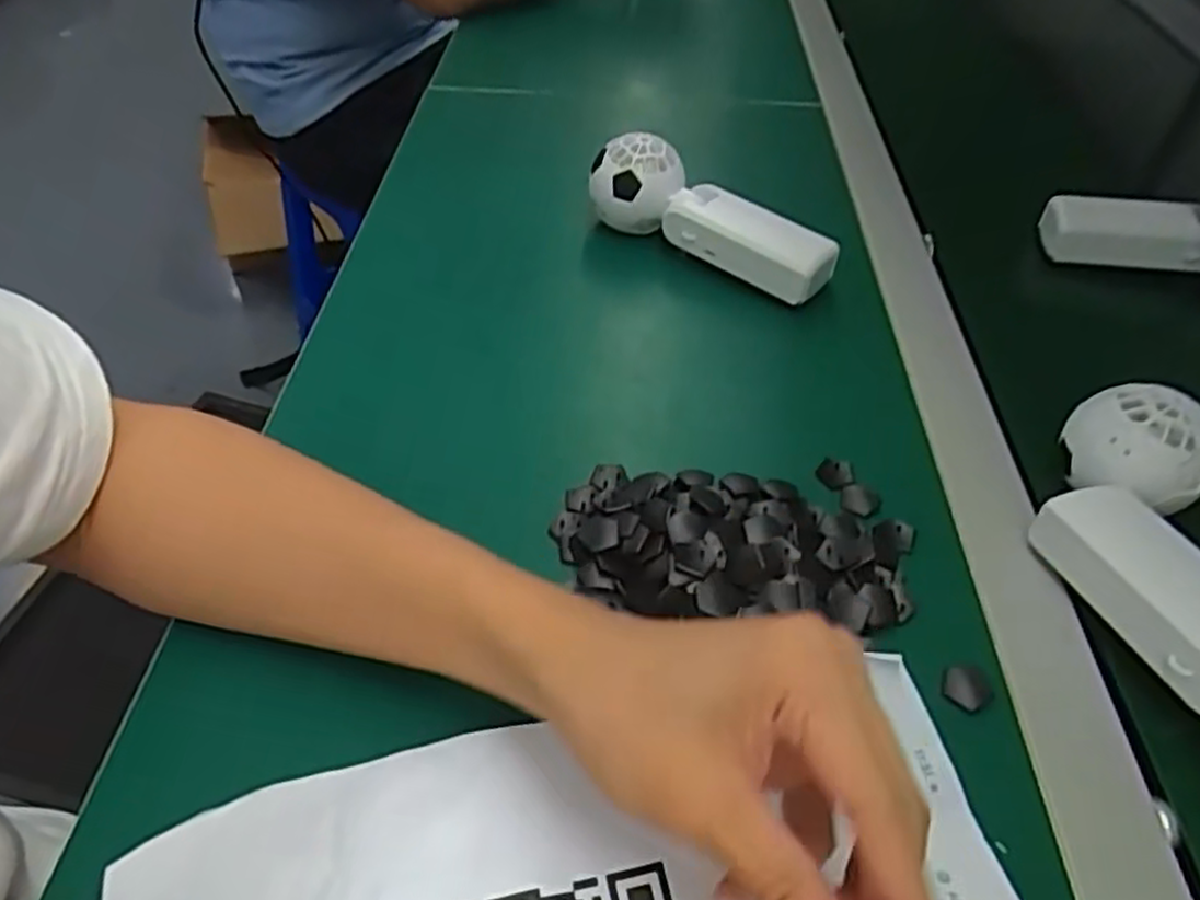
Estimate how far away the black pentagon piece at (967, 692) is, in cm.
33.0
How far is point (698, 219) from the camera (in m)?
0.496
